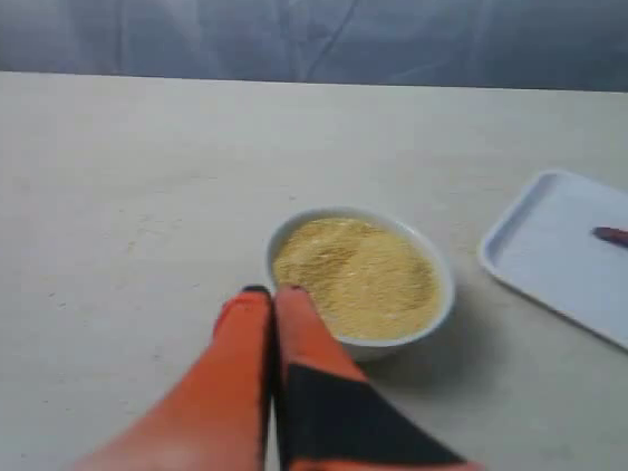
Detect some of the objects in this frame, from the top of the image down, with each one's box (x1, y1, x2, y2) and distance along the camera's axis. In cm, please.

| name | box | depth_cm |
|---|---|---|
| white tray | [480, 171, 628, 348] | 47.2 |
| dark red object | [592, 227, 628, 248] | 47.6 |

